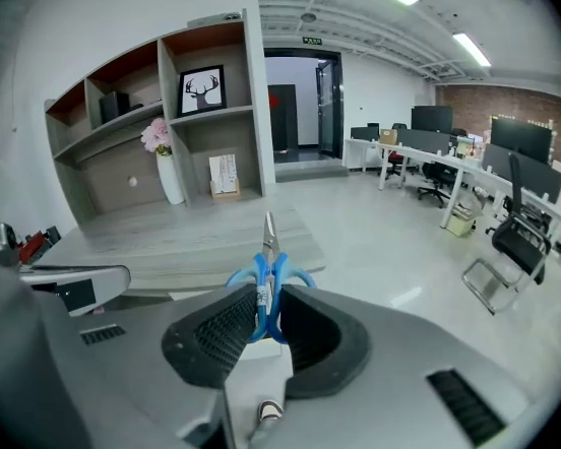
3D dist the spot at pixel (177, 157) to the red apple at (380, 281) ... Red apple not visible.
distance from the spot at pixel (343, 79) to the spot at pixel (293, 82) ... 1.093 m.
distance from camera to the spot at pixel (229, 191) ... 0.509 m.
